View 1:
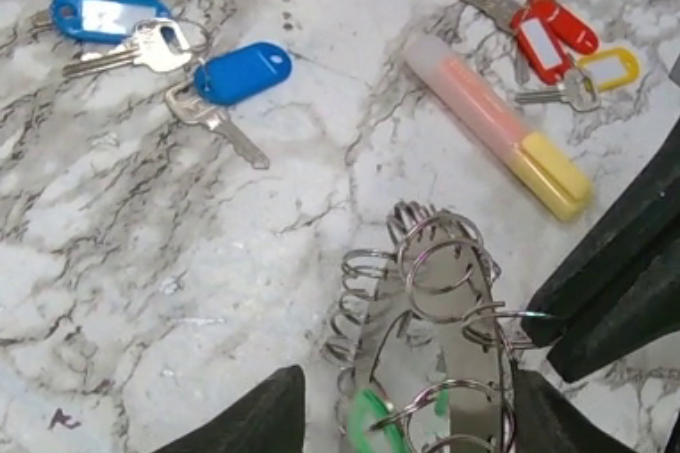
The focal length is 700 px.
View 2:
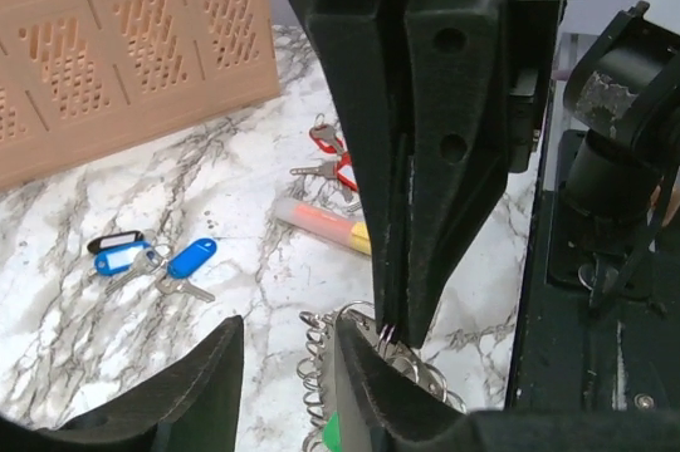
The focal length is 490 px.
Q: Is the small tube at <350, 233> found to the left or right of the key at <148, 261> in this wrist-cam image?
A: Right.
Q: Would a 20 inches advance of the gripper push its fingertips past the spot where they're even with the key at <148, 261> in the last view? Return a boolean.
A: True
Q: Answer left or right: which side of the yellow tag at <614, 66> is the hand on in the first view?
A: Left.
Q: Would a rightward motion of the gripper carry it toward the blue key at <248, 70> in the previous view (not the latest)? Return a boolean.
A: False
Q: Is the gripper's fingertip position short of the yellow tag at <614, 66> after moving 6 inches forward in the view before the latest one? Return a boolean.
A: True
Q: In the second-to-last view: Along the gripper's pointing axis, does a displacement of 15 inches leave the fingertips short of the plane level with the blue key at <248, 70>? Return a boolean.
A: False
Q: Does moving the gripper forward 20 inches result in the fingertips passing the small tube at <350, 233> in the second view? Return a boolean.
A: True
